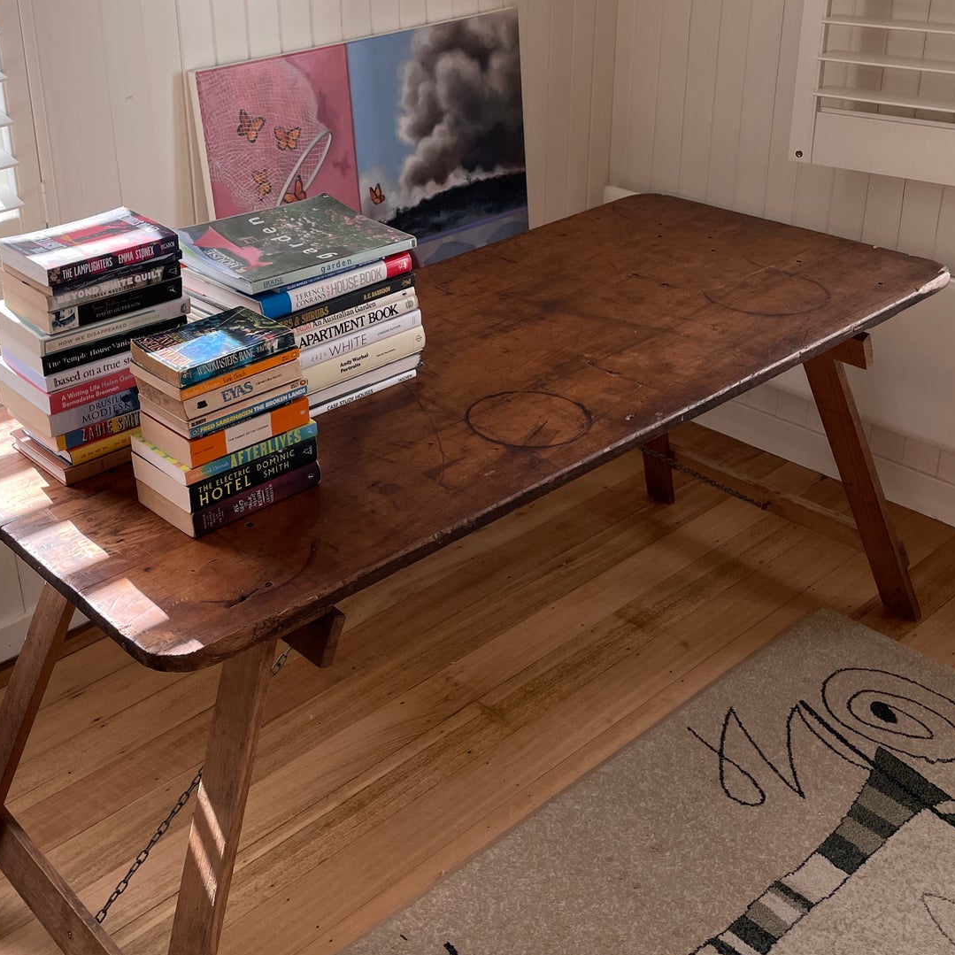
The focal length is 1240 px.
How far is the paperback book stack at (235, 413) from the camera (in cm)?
152.8
